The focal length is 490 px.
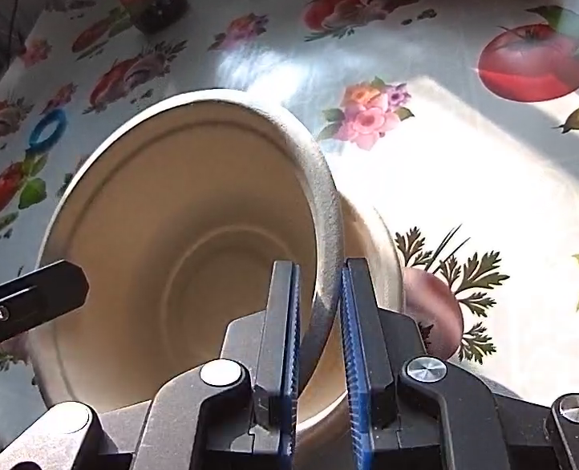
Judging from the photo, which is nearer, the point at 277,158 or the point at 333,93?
the point at 277,158

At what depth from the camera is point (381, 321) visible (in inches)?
3.98

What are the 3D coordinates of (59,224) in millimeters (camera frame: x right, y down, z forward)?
(-93, -1, 186)

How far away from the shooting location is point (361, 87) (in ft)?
0.969

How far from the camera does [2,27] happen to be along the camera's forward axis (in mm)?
679

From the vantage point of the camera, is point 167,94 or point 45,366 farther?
point 167,94

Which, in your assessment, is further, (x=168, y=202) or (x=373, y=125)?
(x=373, y=125)

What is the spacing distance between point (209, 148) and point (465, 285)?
121 millimetres

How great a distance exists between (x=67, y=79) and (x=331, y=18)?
0.355 m

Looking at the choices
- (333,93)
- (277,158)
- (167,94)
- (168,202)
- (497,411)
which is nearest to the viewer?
(497,411)

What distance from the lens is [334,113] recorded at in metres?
0.295

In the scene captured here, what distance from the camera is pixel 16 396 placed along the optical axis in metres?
0.295

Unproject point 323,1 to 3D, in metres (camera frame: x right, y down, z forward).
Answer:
(0.027, -0.190, 0.370)

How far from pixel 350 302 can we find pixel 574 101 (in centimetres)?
19.2

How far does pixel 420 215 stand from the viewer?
9.15 inches

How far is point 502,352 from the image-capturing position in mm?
182

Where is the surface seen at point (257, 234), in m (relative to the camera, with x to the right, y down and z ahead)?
(-0.012, 0.000, 0.189)

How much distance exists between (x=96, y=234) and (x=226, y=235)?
0.055 metres

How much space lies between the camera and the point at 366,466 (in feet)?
0.243

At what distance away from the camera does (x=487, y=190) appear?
221 mm

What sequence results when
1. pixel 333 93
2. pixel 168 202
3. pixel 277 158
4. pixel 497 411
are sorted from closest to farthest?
pixel 497 411 < pixel 277 158 < pixel 168 202 < pixel 333 93

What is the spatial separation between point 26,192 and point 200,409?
42.8 cm

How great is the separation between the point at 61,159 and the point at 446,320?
37.4cm
